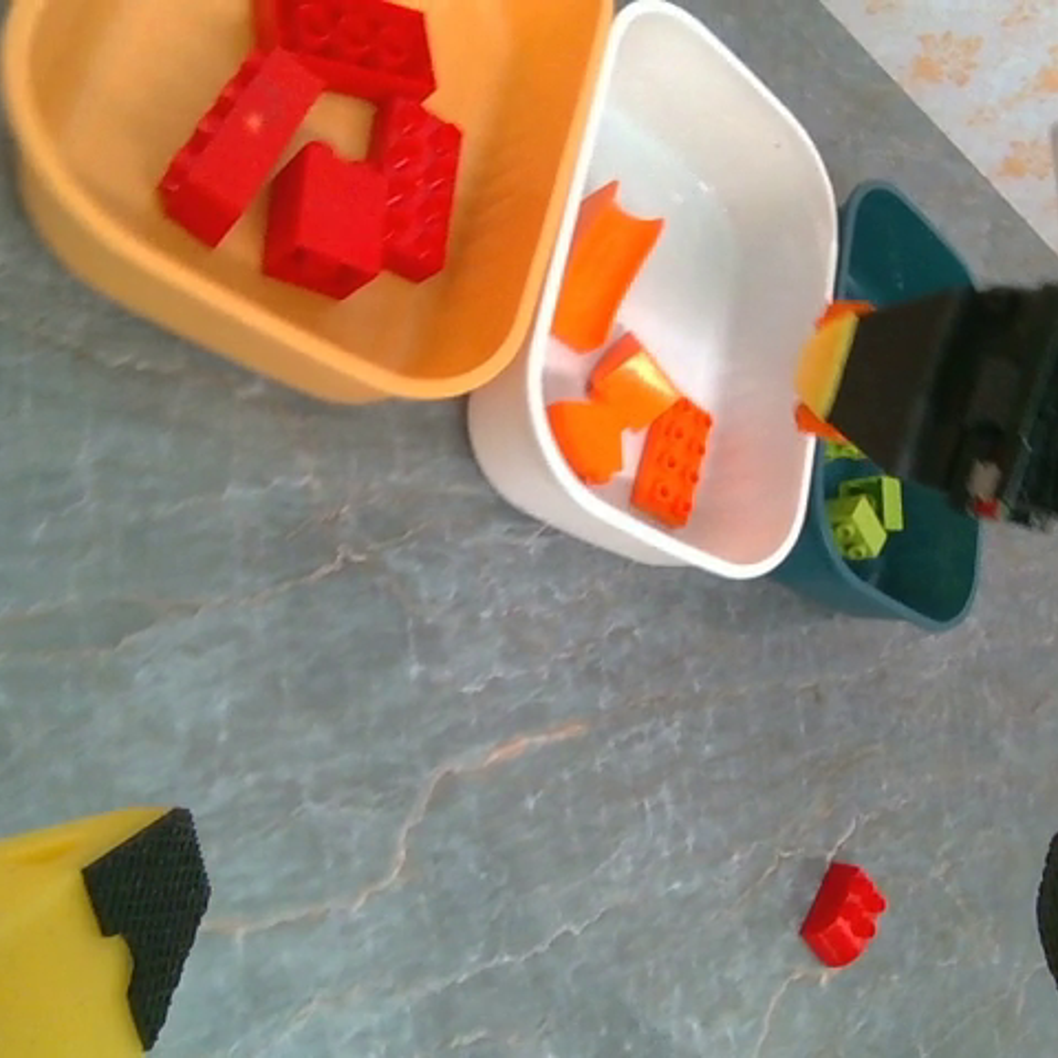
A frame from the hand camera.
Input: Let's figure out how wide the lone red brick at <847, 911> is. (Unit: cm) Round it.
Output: 4cm.
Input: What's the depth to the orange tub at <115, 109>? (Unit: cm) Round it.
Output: 28cm.
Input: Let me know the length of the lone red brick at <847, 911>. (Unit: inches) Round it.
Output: 2in.
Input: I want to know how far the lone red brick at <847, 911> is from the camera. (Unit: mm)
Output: 471mm.
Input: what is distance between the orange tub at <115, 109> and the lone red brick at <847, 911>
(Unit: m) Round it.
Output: 0.49m.
